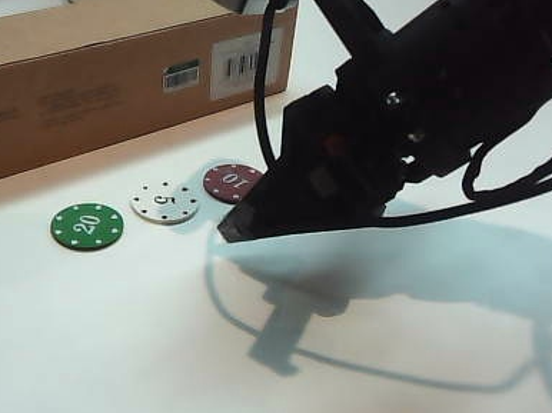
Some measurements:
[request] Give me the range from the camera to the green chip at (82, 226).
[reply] 0.343 meters
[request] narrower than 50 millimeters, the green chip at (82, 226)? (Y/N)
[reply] Y
